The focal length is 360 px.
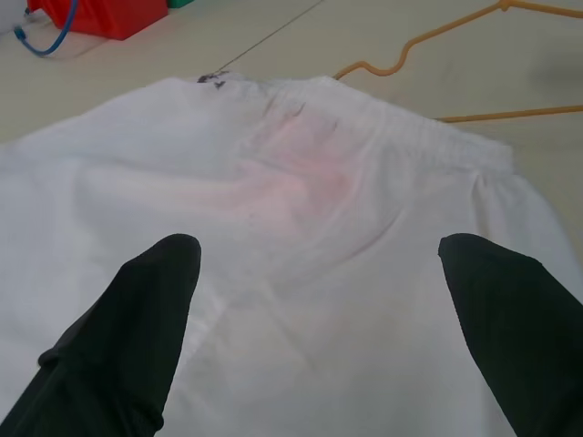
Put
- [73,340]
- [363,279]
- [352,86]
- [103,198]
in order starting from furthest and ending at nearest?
[352,86] → [103,198] → [363,279] → [73,340]

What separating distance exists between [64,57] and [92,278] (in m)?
0.394

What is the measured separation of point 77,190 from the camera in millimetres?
267

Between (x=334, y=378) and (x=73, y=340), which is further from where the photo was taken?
(x=334, y=378)

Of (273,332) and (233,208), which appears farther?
(233,208)

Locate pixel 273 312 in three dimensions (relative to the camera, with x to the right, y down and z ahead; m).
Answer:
(-0.010, 0.051, 0.196)

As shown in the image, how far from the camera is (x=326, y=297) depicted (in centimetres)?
19.9

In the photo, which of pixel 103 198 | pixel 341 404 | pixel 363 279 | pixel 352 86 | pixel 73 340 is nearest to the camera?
pixel 73 340

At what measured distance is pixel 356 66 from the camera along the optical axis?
0.377 m

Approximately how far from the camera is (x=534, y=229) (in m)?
0.209

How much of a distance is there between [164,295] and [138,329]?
1.1 cm

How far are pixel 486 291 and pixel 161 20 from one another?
59.0cm

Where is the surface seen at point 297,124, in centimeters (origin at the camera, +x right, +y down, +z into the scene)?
(0.5, -8.0, 29.7)

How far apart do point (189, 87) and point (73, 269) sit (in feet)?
0.556

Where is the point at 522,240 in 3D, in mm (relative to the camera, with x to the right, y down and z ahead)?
(134, 12, 205)

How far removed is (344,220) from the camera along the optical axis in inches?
9.12

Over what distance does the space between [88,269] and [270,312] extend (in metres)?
0.119

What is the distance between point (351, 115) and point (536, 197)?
147mm

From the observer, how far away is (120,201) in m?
0.257

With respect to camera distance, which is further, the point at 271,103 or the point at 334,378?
the point at 271,103

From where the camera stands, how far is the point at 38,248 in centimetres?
23.4

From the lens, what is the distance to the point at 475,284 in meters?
0.083

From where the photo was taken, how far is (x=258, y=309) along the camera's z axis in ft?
0.651
